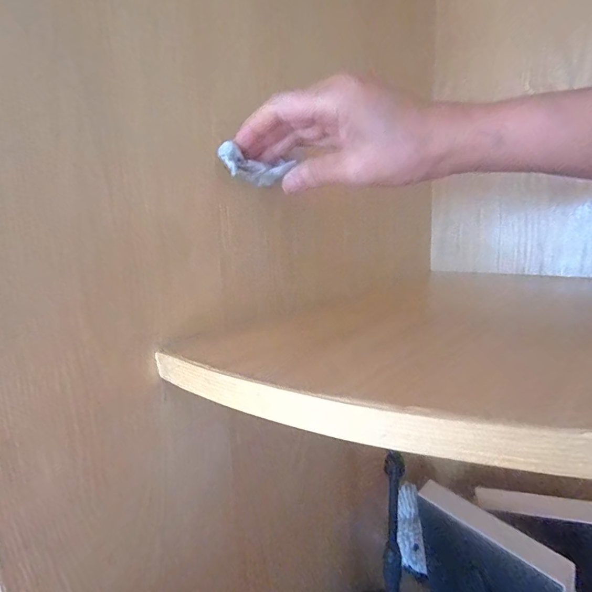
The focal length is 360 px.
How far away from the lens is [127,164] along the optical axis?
252 millimetres

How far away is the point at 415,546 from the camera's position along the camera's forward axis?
543 mm

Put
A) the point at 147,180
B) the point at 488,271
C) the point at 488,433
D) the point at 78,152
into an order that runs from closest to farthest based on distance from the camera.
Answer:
the point at 488,433
the point at 78,152
the point at 147,180
the point at 488,271

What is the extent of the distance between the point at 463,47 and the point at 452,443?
575 mm

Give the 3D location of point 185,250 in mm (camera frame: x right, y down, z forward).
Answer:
(-88, -36, 286)

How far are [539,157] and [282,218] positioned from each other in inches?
8.13

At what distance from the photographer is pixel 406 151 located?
0.227 meters

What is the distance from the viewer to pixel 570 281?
0.483 m

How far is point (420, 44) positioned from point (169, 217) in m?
0.513

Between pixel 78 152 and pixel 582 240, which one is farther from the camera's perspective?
pixel 582 240

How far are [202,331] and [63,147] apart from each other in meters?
0.157

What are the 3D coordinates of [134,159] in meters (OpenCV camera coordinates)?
(-0.114, -0.096, 0.254)

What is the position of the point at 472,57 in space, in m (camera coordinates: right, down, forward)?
(0.252, -0.341, 0.515)

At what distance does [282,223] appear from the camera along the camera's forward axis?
34.7 cm

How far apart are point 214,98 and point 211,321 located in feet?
1.722

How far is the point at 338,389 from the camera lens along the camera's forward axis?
423 millimetres

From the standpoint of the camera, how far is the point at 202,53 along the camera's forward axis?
61.8 cm

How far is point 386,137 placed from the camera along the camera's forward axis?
227 millimetres

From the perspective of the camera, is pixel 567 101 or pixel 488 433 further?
pixel 567 101

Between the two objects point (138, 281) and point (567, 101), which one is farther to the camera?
point (138, 281)

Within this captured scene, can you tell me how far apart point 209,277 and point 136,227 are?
67 millimetres

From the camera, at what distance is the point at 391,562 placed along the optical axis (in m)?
0.460

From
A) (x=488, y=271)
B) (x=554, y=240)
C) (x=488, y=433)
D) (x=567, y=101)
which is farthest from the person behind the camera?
(x=488, y=271)
